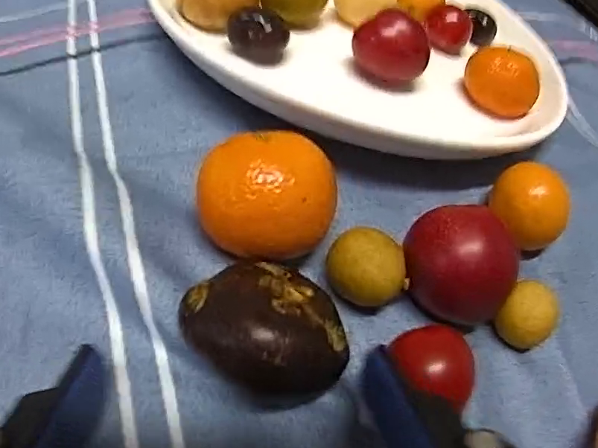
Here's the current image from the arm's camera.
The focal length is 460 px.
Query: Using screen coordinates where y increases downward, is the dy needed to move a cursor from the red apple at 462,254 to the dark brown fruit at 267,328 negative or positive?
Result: positive
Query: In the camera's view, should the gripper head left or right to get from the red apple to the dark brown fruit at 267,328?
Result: left
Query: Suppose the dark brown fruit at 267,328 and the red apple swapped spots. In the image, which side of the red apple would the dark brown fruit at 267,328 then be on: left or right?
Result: right
